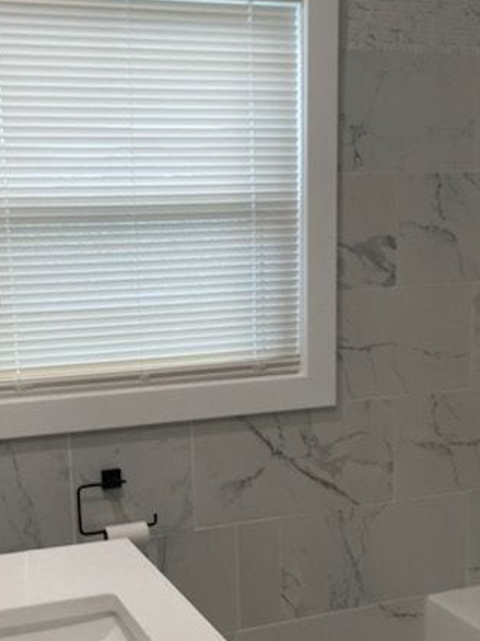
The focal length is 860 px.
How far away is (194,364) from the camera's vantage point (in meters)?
2.35

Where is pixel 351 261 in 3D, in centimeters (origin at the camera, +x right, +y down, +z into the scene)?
(31, -16, 249)

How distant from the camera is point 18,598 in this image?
1506mm

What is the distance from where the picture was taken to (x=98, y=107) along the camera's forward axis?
2191 mm

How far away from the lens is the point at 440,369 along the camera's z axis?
2.64 m

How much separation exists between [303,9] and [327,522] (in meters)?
1.42

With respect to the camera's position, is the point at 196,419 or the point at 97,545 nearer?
the point at 97,545

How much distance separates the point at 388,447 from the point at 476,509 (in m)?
0.40

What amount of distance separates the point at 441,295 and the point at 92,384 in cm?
108

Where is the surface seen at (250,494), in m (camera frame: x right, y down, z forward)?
(0.03, 0.49, 2.42)

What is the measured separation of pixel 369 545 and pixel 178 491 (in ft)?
2.16

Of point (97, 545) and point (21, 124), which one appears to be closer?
point (97, 545)

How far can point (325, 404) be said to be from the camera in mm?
2480

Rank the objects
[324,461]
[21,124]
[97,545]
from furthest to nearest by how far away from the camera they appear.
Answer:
[324,461] → [21,124] → [97,545]

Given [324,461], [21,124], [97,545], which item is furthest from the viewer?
[324,461]

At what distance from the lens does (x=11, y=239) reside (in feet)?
7.00

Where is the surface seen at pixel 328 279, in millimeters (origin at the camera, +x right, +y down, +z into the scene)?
(244, -112, 2441)

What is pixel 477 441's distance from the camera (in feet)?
8.93

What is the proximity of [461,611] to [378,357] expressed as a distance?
0.82m

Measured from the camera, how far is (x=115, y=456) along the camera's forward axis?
7.41 feet

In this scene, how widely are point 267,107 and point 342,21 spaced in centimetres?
32

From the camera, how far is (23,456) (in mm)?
2162
